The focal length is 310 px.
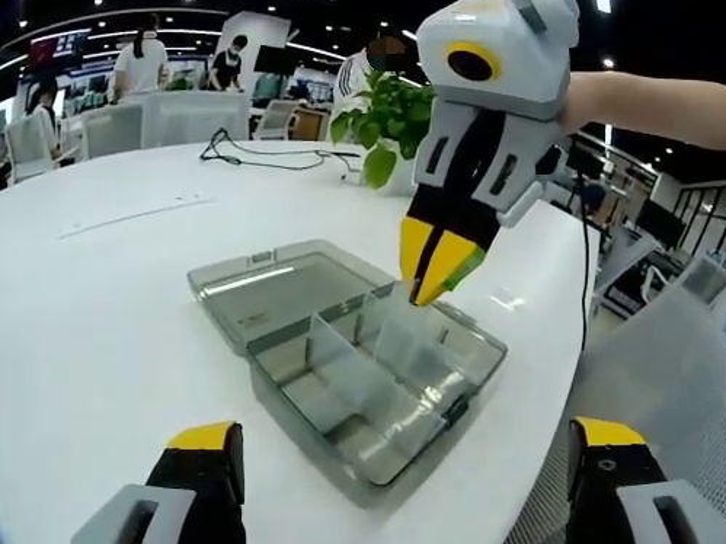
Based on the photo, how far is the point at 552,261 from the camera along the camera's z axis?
601 millimetres

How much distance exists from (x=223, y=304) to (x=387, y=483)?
0.593 ft

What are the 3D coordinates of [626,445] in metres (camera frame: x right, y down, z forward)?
(0.082, 0.055, 0.058)

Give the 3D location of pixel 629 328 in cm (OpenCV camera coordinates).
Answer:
(31.4, 6.3, 25.9)

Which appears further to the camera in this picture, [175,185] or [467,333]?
[175,185]

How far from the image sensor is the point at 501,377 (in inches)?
9.99

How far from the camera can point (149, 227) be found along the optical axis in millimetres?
356

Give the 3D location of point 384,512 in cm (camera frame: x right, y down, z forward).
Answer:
(0.8, 13.8, 13.6)

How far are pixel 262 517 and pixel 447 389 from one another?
0.565 ft

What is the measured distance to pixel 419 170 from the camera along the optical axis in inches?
6.99

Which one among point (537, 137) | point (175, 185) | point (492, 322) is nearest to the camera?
point (537, 137)

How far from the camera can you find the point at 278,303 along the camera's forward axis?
0.811 feet

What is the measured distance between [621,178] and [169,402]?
5.993 m

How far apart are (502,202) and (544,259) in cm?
55.6

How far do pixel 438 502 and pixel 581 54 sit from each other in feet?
16.694

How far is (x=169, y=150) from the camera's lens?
2.536 feet

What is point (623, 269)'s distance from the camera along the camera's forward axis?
3.142 ft

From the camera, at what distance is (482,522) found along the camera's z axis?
131 millimetres

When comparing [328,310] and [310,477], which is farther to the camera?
[328,310]

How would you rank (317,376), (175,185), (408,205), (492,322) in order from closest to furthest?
(317,376)
(492,322)
(175,185)
(408,205)

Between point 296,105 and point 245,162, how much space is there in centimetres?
240.6

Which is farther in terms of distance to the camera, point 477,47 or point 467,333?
point 467,333

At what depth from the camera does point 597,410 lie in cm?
21.1
